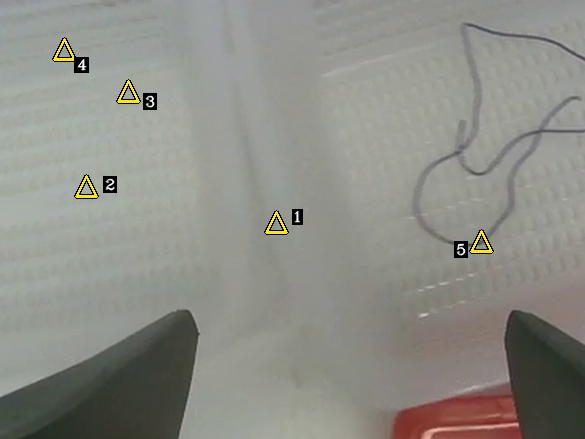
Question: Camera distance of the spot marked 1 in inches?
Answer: 12.3

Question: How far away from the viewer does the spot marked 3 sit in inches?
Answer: 18.2

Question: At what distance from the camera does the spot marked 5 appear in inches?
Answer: 15.6

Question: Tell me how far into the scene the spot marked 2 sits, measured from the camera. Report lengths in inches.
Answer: 17.5

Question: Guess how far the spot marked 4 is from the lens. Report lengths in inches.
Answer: 18.1

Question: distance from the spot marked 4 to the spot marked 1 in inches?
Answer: 9.6

